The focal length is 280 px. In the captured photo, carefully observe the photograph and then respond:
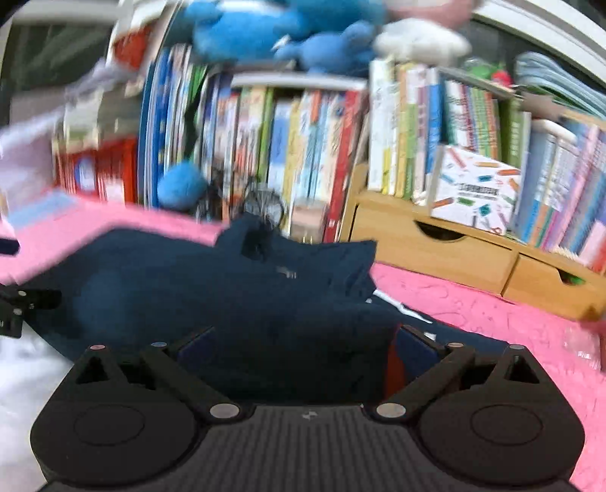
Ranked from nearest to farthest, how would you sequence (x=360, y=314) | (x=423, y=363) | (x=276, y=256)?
(x=423, y=363) → (x=360, y=314) → (x=276, y=256)

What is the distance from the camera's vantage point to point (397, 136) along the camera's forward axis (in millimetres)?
362

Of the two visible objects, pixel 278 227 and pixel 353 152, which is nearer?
pixel 353 152

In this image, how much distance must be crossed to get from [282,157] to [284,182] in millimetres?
39

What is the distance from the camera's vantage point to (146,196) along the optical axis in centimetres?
42.8

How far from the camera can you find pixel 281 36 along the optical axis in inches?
12.48

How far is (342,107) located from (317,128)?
0.05 meters

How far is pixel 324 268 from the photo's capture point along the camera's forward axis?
0.974 feet

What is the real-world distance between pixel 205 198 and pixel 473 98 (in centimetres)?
43.1

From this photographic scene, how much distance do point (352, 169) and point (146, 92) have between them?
35.5cm

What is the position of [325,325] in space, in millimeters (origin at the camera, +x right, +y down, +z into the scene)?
(12, 47, 208)

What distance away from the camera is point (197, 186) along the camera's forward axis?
39.3 centimetres

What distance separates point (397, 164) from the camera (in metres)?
0.38

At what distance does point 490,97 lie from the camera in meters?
0.29

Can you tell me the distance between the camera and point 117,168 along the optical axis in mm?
408

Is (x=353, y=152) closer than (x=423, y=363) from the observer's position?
No

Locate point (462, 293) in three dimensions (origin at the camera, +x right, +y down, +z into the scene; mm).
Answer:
(199, 40, 329)

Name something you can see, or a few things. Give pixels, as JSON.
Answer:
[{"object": "cuff", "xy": [392, 360]}]
